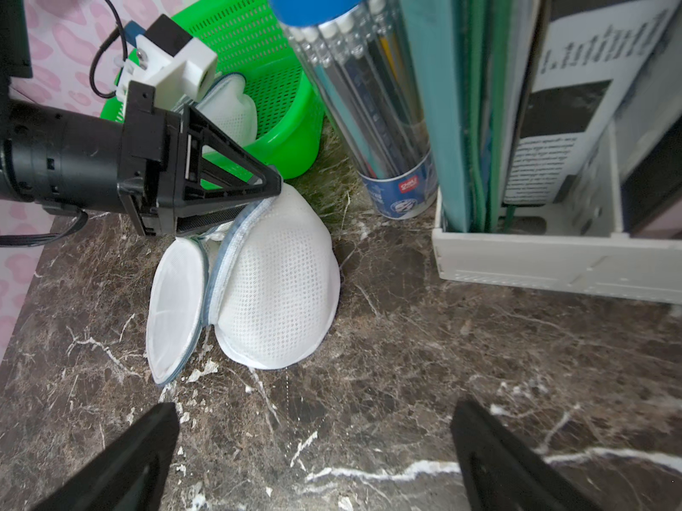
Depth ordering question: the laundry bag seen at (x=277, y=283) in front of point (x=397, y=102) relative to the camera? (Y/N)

N

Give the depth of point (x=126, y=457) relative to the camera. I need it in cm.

7.0

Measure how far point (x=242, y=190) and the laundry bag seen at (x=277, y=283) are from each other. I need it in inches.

3.0

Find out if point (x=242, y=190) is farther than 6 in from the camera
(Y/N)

Y

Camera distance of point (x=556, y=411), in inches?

8.2

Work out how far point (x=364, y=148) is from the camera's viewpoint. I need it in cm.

19.9

